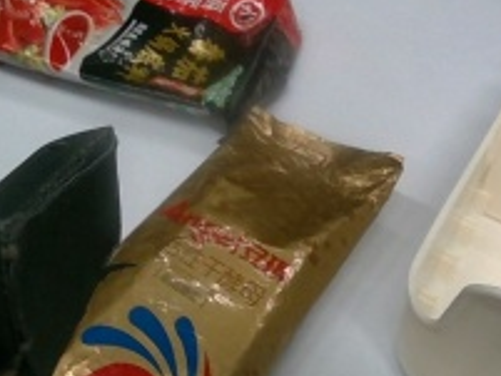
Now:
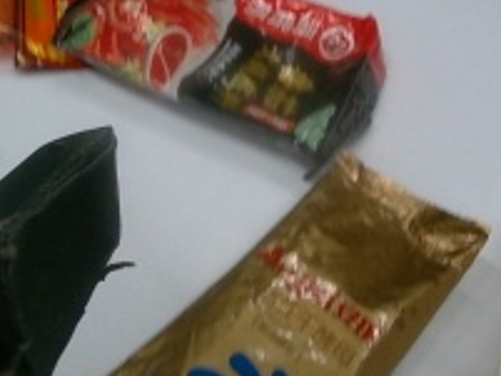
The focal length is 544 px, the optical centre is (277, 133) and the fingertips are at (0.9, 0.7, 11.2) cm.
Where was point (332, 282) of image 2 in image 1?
[240, 227]
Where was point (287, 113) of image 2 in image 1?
[198, 81]
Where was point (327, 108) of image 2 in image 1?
[235, 69]
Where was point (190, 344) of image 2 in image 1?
[88, 305]
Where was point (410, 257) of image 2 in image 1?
[326, 197]
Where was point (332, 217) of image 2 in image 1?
[241, 168]
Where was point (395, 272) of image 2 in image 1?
[308, 212]
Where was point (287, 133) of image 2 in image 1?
[195, 96]
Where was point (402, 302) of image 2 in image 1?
[314, 238]
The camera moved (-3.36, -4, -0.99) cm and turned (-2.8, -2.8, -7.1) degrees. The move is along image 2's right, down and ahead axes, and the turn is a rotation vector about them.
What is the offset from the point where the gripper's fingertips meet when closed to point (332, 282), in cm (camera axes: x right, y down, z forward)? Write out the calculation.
Match in image 1: (240, 227)
Lens distortion: small
Corrected for the turn = (240, 227) rotated by (2.8, 2.8, 7.1) degrees = (257, 196)
Disparity in y = 196 - 282 = -86 px
Pixels from centre = 196 - 133 = 63 px
Depth = (focal length * move down - pixels from centre * move ahead) / disparity = (544 * (-4) - 63 * (-0.99)) / (-86) = (-2176 - (-62.37)) / (-86) = -2113.63 / (-86) = 24.6 cm
Right of the camera = (x - centre x) * depth / focal length = (332 - 277) * 24.6 / 544 = 2.5 cm
Down from the camera = (y - centre y) * depth / focal length = (282 - 133) * 24.6 / 544 = 6.7 cm
From the fingertips = (right, down, depth) - fingertips = (2.5, 6.7, 24.6) - (0.9, 0.7, 11.2) = (1.6, 6.0, 13.4) cm
Between the fingers? no
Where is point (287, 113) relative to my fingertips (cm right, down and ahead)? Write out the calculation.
Match in image 1: (198, 81)
Lens distortion: small
Corrected for the turn = (198, 81) rotated by (2.8, 2.8, 7.1) degrees = (233, 47)
Disparity in y = 47 - 113 = -66 px
Pixels from centre = 47 - 133 = -86 px
Depth = (focal length * move down - pixels from centre * move ahead) / disparity = (544 * (-4) - (-86) * (-0.99)) / (-66) = (-2176 - 85.14) / (-66) = -2261.14 / (-66) = 34.3 cm
Right of the camera = (x - centre x) * depth / focal length = (287 - 277) * 34.3 / 544 = 0.6 cm
Down from the camera = (y - centre y) * depth / focal length = (113 - 133) * 34.3 / 544 = -1.3 cm
From the fingertips = (right, down, depth) - fingertips = (0.6, -1.3, 34.3) - (0.9, 0.7, 11.2) = (-0.3, -2.0, 23.1) cm
Between the fingers? no
